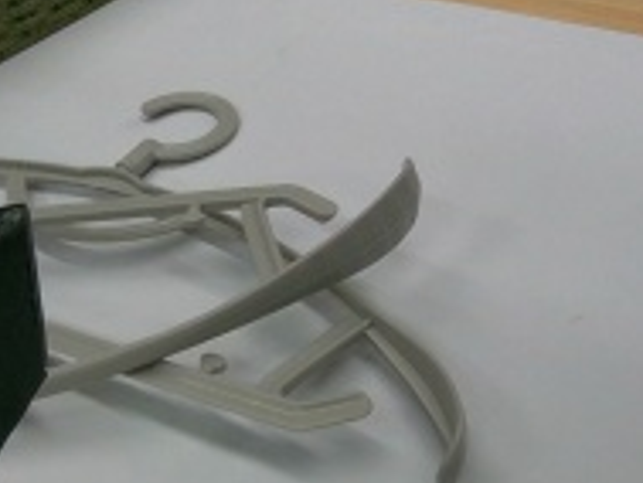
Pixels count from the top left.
The distance from the camera to the spot at (5, 301) comes out to 0.08 meters.
Given the spot at (192, 198) and the spot at (110, 403), the farther one from the lens is the spot at (192, 198).
In camera coordinates, the spot at (549, 426) has a depth of 0.25 meters.
